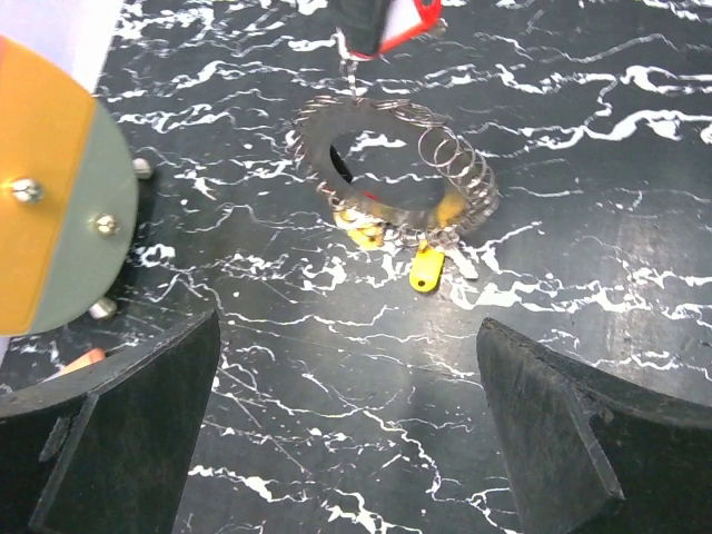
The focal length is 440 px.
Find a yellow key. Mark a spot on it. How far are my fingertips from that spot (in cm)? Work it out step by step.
Where the fingertips would meet: pixel (342, 325), depth ≈ 14.9 cm
Yellow key: pixel (426, 269), depth ≈ 35.3 cm
Forward = object depth - fingertip depth = 35.3 - 14.9 = 20.4 cm
Right of the fingertips ≈ 6.5 cm
Down from the fingertips ≈ -1.9 cm
Distance = √(forward² + right² + down²) = √(20.4² + 6.5² + (-1.9)²) = 21.5 cm
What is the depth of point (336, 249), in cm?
39.1
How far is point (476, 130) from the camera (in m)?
0.374
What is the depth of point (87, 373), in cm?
9.2
